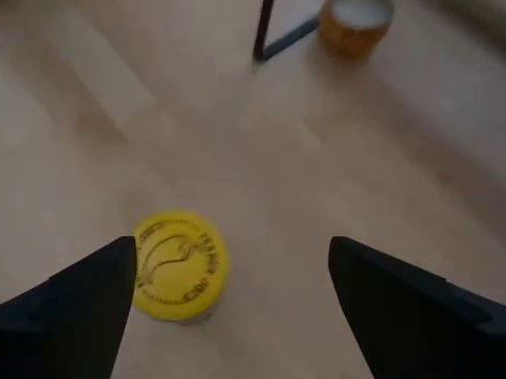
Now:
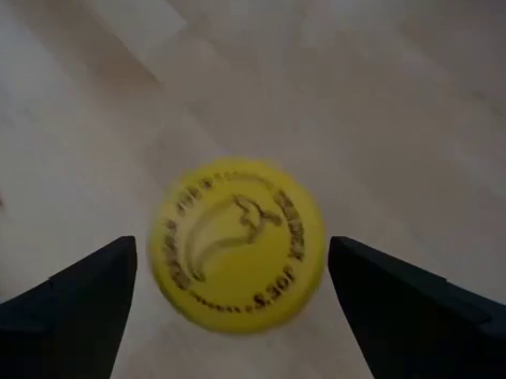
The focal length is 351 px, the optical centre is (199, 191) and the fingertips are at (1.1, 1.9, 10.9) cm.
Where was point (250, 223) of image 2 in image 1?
[184, 251]
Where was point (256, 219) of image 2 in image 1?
[187, 249]
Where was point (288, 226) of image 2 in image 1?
[207, 254]
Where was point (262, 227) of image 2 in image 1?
[191, 254]
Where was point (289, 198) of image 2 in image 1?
[209, 237]
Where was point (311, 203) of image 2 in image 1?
[222, 241]
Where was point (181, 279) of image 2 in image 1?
[139, 282]
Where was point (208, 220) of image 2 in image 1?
[159, 248]
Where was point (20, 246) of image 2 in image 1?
out of view
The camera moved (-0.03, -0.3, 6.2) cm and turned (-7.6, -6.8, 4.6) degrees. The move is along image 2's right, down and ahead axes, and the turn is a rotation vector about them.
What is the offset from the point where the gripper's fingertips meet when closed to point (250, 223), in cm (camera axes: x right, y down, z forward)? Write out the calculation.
Match in image 1: (184, 251)
Lens distortion: small
With the camera's turn undone = (184, 251) rotated by (7.6, 6.8, -4.6) degrees = (229, 203)
Shift in x = 229 − 250 = -21 px
Pixels from centre = 229 − 199 = 30 px
Depth = (focal length × move right − pixels from centre × move ahead) / shift = (351 × (-0.03) − 30 × 6.2) / (-21) = (-10.53 − 186) / (-21) = -196.53 / (-21) = 9.4 cm
Right of the camera = (x − centre x) × depth / focal length = (250 − 199) × 9.4 / 351 = 1.4 cm
Down from the camera = (y − centre y) × depth / focal length = (223 − 191) × 9.4 / 351 = 0.9 cm
Offset = (right, down, depth) − fingertips = (1.4, 0.9, 9.4) − (1.1, 1.9, 10.9) = (0.3, -1.0, -1.5) cm
Between the fingers? maybe
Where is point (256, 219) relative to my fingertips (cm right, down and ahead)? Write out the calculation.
Match in image 1: (187, 249)
Lens distortion: small
With the camera's turn undone = (187, 249) rotated by (7.6, 6.8, -4.6) degrees = (231, 201)
Shift in x = 231 − 256 = -25 px
Pixels from centre = 231 − 199 = 32 px
Depth = (focal length × move right − pixels from centre × move ahead) / shift = (351 × (-0.03) − 32 × 6.2) / (-25) = (-10.53 − 198.4) / (-25) = -208.93 / (-25) = 8.4 cm
Right of the camera = (x − centre x) × depth / focal length = (256 − 199) × 8.4 / 351 = 1.4 cm
Down from the camera = (y − centre y) × depth / focal length = (219 − 191) × 8.4 / 351 = 0.7 cm
Offset = (right, down, depth) − fingertips = (1.4, 0.7, 8.4) − (1.1, 1.9, 10.9) = (0.3, -1.2, -2.5) cm
Between the fingers? no
